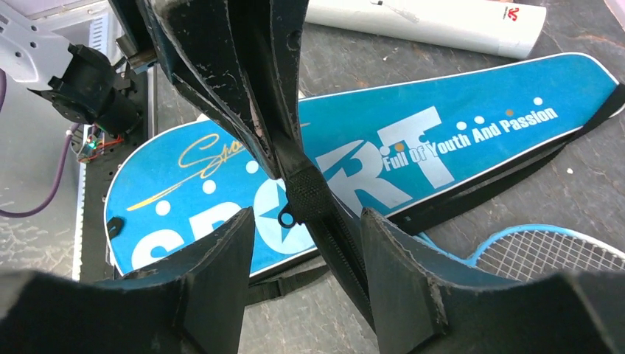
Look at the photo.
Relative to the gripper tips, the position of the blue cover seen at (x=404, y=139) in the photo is higher.
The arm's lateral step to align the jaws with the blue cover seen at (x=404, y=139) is 0.124 metres to the right.
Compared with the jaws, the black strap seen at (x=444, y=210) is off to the right.
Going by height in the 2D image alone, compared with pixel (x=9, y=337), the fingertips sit higher.
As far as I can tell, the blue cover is 0.416 metres from the camera.
